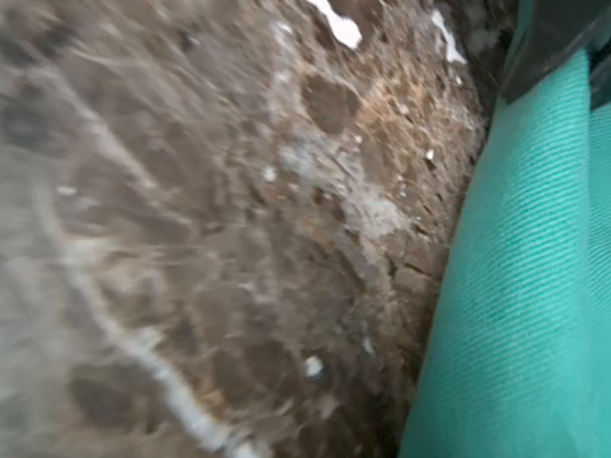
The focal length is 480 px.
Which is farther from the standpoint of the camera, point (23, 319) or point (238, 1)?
point (238, 1)

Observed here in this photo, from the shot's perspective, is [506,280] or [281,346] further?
[281,346]

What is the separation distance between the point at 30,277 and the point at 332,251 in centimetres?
6.3

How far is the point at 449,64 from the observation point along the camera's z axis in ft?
0.494

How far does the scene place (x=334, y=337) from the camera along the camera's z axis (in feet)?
0.421

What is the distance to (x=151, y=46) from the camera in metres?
0.126

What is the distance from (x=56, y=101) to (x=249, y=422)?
0.078 metres

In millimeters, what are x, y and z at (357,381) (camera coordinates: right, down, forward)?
(15, 38, 128)

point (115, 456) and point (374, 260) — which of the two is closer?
point (115, 456)

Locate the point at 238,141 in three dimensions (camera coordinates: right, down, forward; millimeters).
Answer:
(-15, -20, 129)

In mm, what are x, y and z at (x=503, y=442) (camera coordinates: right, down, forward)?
(40, 41, 91)

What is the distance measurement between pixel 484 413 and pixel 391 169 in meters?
0.070

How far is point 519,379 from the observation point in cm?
9.2

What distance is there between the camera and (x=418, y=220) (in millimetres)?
140

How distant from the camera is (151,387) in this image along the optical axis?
116 mm

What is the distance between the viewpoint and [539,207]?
99mm

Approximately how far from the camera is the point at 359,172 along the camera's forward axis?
0.137 meters

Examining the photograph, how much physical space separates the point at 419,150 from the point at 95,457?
0.105 metres

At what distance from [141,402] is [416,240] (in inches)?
3.03

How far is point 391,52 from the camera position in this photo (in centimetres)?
14.5
